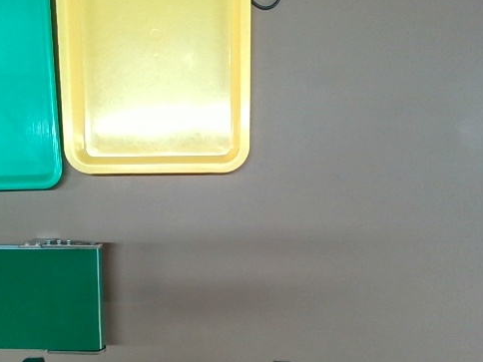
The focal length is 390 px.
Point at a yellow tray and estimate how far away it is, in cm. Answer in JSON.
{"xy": [156, 59], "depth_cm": 55.4}
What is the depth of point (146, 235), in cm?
59.5
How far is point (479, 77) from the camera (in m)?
0.542
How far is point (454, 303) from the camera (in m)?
0.593
